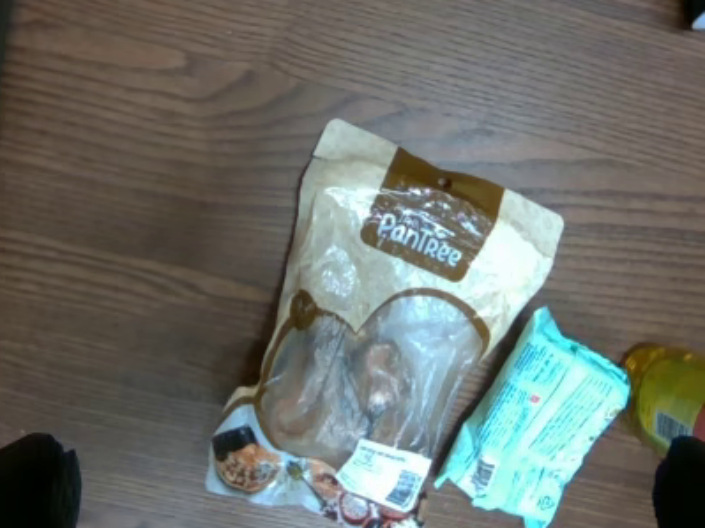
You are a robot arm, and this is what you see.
In the gripper's forward direction, the gap from the tips to the brown snack pouch at (424,246) measures 23.6 centimetres.
The lateral shift required before the jaws line up with the brown snack pouch at (424,246) is 4.6 centimetres to the right.
